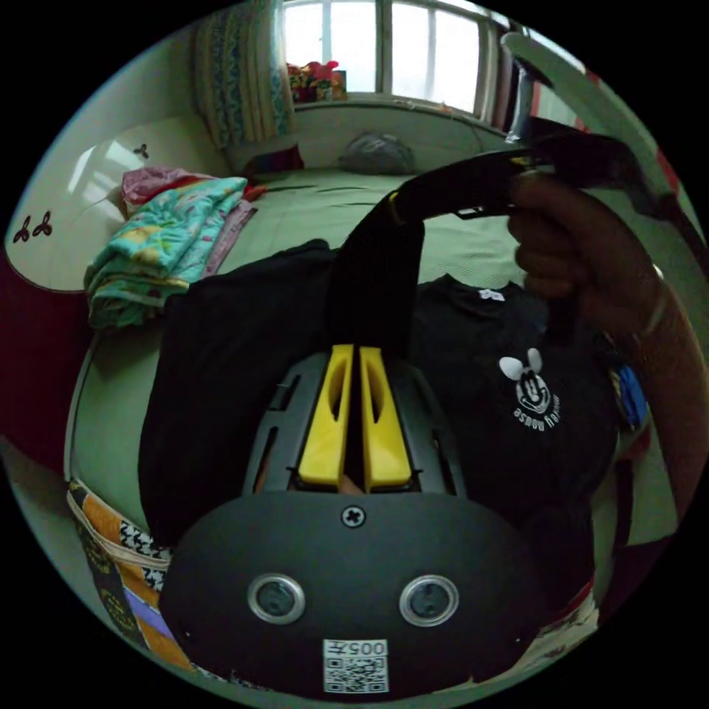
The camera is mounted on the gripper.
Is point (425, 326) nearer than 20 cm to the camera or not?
no
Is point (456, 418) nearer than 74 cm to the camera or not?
yes
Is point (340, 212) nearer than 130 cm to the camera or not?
yes
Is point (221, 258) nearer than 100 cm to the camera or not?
yes
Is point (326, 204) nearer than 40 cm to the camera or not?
no
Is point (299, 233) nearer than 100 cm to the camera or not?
yes
